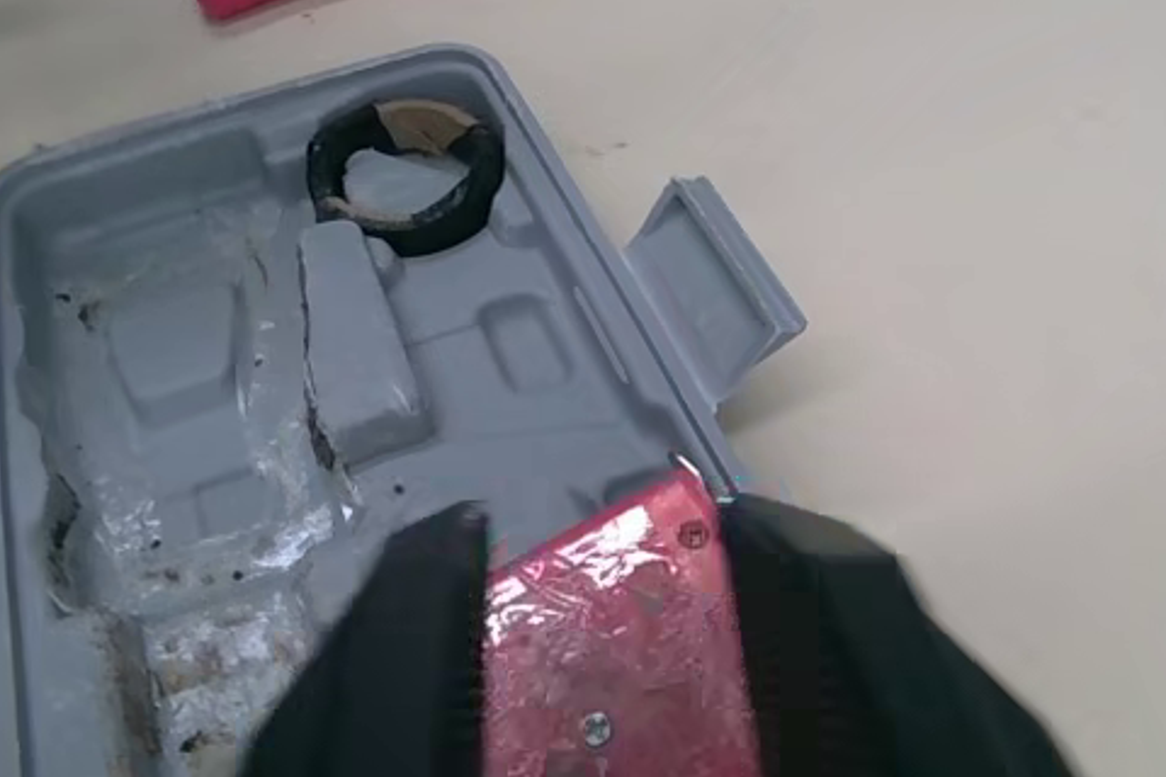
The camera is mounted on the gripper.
the black tape roll width estimate: 43 mm.
the black tape roll range from camera: 225 mm.
the grey tool case observed depth: 189 mm.
